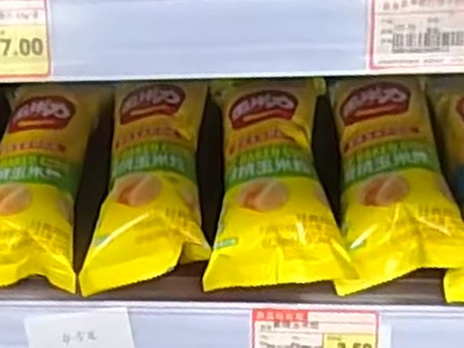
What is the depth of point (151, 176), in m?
0.498
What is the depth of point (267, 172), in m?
0.488
